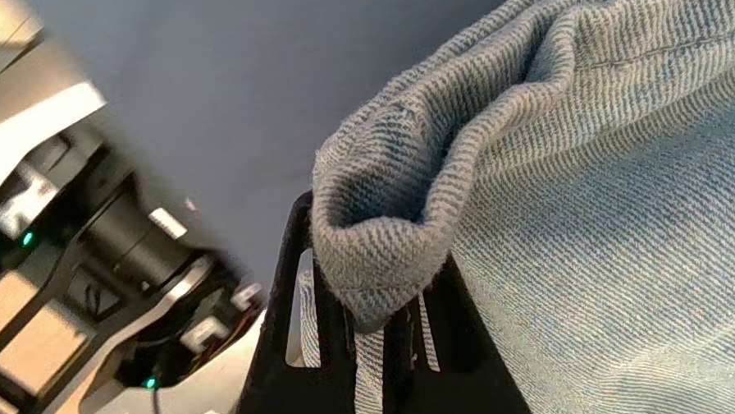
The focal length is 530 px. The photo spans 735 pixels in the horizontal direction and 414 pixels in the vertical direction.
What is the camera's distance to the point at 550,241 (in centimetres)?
14.8

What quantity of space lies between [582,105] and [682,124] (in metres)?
0.031

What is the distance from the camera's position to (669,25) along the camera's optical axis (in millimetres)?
126

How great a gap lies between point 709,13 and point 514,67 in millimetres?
45

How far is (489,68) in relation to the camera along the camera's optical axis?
0.396 ft

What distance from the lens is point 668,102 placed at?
13.7cm

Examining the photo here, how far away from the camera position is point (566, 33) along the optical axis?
4.70 inches

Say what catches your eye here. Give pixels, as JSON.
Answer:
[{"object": "shorts", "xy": [643, 241]}]

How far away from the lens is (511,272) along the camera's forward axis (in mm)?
153

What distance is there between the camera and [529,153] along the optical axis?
5.35 inches

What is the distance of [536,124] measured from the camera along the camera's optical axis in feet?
0.428

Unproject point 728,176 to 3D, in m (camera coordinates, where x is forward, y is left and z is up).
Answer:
(0.143, -0.091, 0.008)

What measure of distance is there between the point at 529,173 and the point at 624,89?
0.029m

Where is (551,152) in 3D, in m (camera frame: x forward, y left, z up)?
(0.137, -0.045, 0.014)
